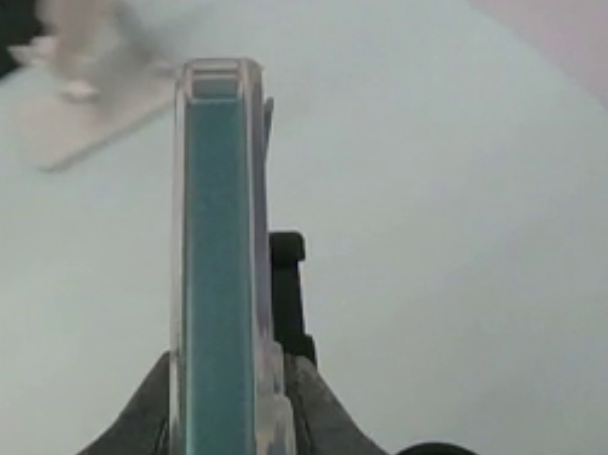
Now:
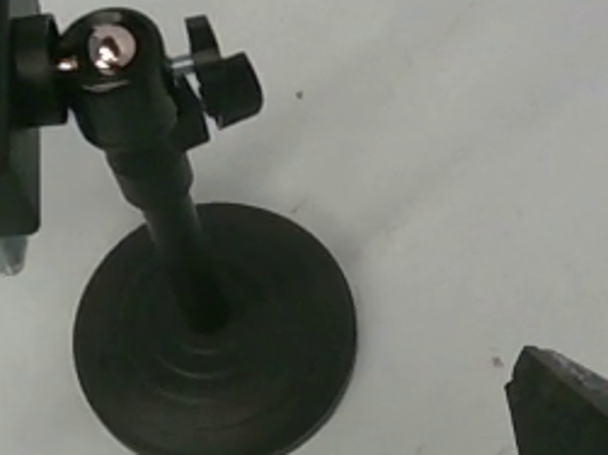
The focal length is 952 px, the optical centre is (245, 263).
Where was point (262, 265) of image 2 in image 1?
out of view
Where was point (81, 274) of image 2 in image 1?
out of view
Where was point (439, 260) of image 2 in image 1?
out of view
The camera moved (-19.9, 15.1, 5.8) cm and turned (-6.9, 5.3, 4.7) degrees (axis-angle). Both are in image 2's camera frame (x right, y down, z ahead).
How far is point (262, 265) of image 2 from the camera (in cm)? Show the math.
Match in image 1: out of view, so can't triangulate
Estimated depth: about 38.5 cm
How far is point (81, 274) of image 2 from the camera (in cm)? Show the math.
Match in image 1: out of view, so can't triangulate
Estimated depth: about 40.5 cm
